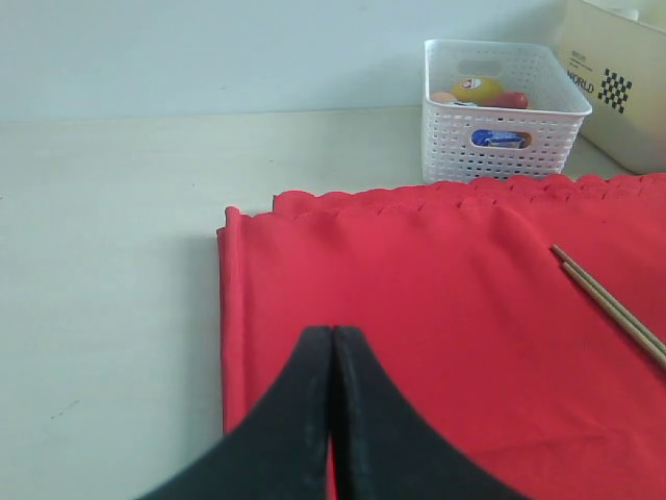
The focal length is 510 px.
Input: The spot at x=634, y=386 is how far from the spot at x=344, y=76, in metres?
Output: 0.465 m
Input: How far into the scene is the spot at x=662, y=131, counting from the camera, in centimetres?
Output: 49.0 cm
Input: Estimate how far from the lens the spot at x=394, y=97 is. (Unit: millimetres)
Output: 668 mm
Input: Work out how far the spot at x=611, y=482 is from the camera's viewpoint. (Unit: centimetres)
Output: 26.6 cm
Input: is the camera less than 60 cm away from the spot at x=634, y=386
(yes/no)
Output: Yes
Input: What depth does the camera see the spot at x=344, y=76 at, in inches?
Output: 25.3 in
